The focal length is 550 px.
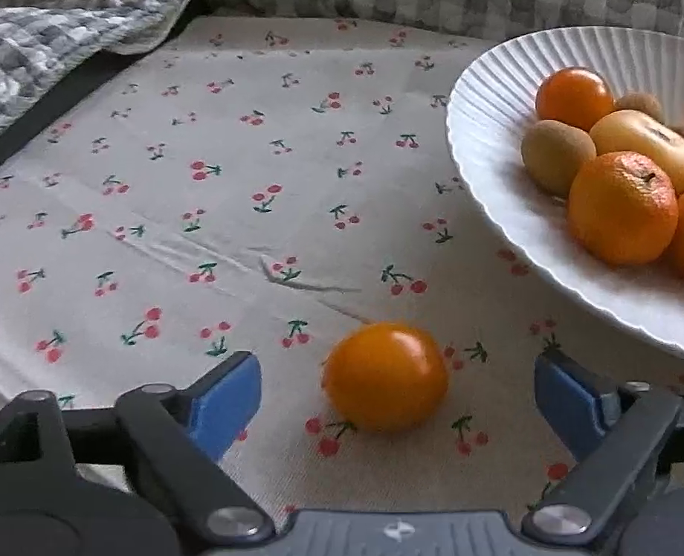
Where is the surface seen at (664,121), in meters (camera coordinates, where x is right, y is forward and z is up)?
(0.157, 0.230, 0.075)

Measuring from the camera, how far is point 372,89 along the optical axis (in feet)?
0.946

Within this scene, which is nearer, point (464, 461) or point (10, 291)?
point (464, 461)

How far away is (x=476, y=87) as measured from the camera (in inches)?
8.47

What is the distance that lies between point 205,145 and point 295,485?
18.1 cm

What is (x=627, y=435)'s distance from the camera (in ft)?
0.241

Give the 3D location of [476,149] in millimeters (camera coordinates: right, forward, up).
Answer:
(48, 191, 46)

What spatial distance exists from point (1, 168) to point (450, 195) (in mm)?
254

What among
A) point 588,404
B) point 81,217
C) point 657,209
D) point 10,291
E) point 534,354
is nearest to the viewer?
point 588,404

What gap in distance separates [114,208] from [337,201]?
0.348 feet

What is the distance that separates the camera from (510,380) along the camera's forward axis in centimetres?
17.4

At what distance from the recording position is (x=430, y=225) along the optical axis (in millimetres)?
222

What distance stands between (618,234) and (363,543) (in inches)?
5.38

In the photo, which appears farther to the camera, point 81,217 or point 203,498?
point 81,217

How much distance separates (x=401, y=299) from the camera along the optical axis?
200mm

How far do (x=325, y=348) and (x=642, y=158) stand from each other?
12.4cm

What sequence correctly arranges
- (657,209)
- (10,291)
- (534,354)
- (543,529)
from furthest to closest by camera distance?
(10,291) → (534,354) → (657,209) → (543,529)

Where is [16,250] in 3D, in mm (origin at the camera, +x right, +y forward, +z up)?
(-157, 233, 10)

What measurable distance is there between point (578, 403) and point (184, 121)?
0.845ft

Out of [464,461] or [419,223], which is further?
[419,223]

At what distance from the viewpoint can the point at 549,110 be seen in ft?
0.684

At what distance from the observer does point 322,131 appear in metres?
0.271

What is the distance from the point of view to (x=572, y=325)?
0.185 meters
